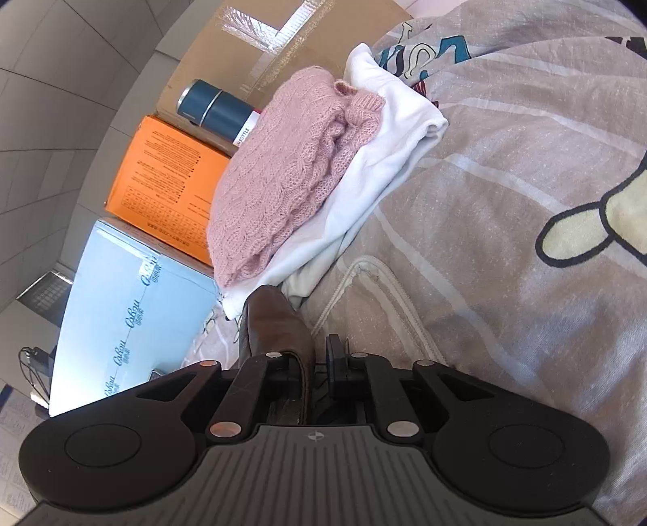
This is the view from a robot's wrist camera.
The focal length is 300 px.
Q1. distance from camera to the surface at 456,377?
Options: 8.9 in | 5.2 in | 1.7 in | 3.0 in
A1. 3.0 in

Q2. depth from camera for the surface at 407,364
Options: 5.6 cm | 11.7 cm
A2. 11.7 cm

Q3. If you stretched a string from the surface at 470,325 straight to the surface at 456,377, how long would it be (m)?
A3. 0.023 m.

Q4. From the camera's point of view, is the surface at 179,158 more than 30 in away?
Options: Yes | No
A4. No

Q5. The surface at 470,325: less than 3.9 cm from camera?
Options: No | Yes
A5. No

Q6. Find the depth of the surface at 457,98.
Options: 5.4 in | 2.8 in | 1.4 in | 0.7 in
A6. 5.4 in

